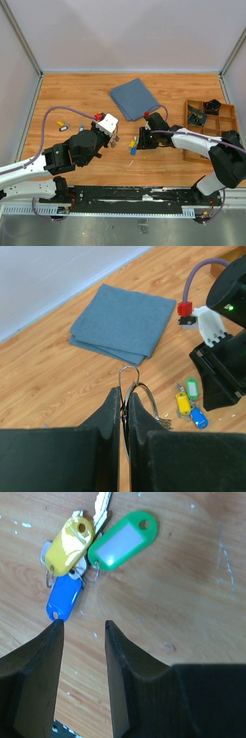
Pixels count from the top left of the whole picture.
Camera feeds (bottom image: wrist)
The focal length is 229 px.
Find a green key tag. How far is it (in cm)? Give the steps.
Location: (122, 544)
Edges: (91, 564), (154, 517)
Apparent size = sqrt((154 - 91)**2 + (564 - 517)**2) = 79 px
True size ~ 4.9 cm
Distance = focal length * true size / apparent size = 229 * 4.9 / 79 = 14.2 cm
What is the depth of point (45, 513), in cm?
16.1
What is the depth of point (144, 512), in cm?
12.7
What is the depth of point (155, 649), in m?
0.165
